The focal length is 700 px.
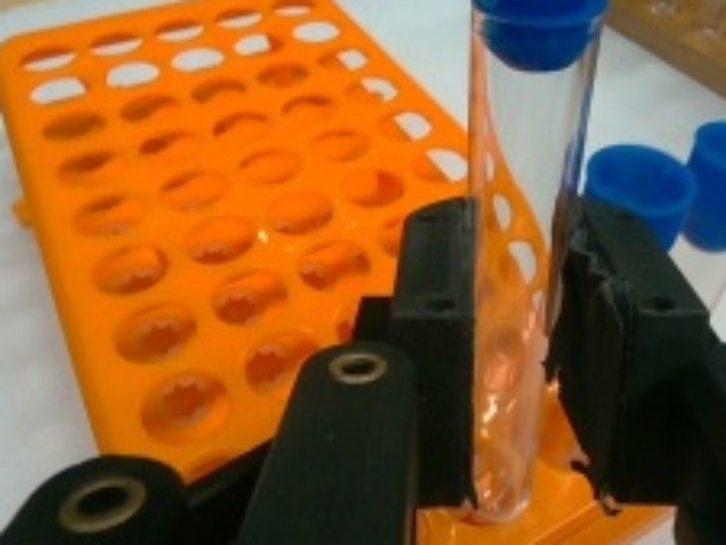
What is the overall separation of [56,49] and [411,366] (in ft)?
0.77

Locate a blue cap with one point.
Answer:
(543,27)

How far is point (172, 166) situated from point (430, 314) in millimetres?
151

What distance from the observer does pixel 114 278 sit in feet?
0.60

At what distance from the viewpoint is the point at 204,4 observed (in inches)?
10.85

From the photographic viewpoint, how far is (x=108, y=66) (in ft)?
0.81

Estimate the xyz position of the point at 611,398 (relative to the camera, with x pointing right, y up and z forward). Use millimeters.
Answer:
(28, -14, 76)

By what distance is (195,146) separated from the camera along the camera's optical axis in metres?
0.22

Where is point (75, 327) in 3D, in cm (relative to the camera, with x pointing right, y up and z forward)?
(-6.5, -1.2, 17.2)

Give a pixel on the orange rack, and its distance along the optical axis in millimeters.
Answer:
(188, 220), 194 millimeters

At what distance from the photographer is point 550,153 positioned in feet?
0.23

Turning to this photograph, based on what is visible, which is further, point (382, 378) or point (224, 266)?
point (224, 266)

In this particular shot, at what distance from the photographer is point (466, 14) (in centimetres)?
36.8

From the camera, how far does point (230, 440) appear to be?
0.15 m

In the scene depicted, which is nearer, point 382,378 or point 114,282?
point 382,378

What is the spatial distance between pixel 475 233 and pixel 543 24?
0.03 meters

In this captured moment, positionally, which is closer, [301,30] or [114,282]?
[114,282]

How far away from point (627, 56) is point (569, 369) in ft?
0.98

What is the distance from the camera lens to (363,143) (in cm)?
21.9
